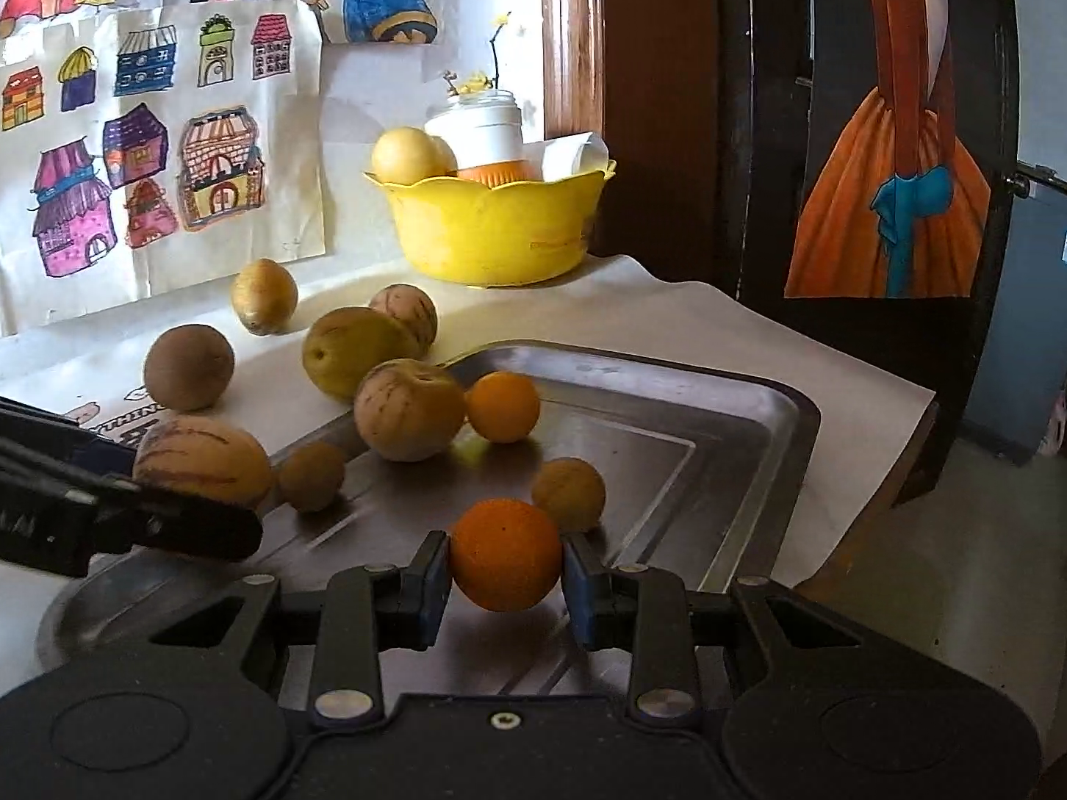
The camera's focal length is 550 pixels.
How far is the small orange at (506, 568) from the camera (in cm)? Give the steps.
True size ≈ 2.8 cm
Opposite edges: (506, 499), (506, 611)
Size in the image = 611 - 499 = 112 px
Distance from the camera = focal length · true size / size in the image = 550 · 2.8 / 112 = 13.8 cm
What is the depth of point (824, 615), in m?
0.07
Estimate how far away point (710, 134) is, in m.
0.57
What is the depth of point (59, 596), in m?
0.15
